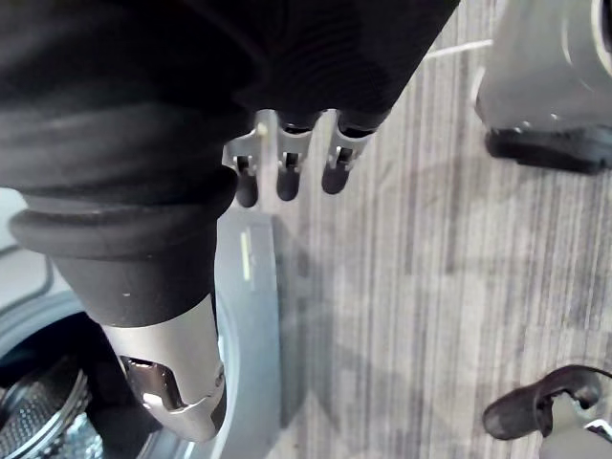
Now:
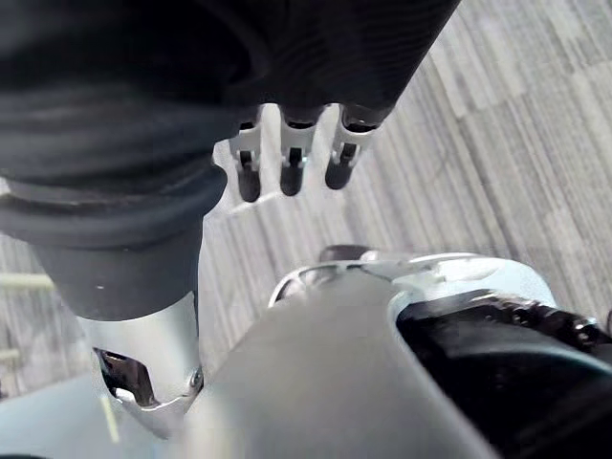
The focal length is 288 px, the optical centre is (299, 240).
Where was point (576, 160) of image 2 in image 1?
out of view
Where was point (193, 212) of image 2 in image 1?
on the gripper
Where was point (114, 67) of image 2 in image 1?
on the gripper
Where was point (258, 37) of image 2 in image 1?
on the gripper
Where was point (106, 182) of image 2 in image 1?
on the gripper
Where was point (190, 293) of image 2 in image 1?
on the gripper
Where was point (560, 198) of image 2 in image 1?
out of view
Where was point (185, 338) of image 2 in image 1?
on the gripper
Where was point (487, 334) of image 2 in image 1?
out of view
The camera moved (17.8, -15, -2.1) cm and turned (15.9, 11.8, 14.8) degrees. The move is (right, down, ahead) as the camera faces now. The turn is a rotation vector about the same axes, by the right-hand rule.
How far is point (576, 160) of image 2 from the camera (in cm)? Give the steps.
In image 1: out of view, so can't triangulate
Depth by eye ≈ 49.3 cm
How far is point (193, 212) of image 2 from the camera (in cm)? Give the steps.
In image 1: it moves with the camera, so can't triangulate
Depth by eye ≈ 5.4 cm
